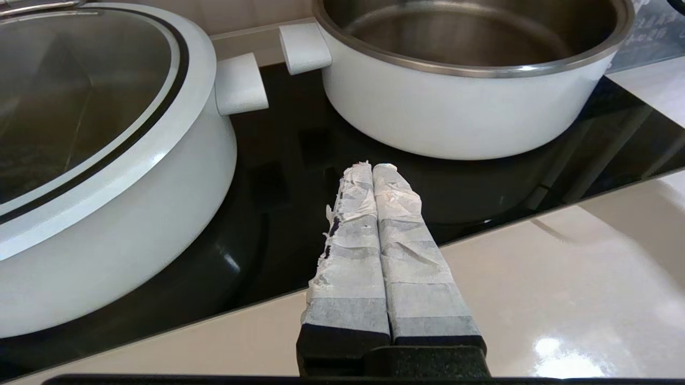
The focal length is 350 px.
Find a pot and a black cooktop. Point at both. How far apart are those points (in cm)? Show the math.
Pot: at (455, 118), depth ≈ 32.4 cm
Black cooktop: at (278, 176), depth ≈ 36.8 cm
Gap across the image ≈ 18.0 cm
Depth gap = 36.8 - 32.4 = 4.4 cm
Distance = sqrt(gap across the image^2 + depth gap^2) = sqrt(18.0^2 + 4.4^2) = 18.5 cm
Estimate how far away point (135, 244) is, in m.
0.249
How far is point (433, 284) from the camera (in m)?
0.089
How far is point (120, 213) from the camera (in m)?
0.226
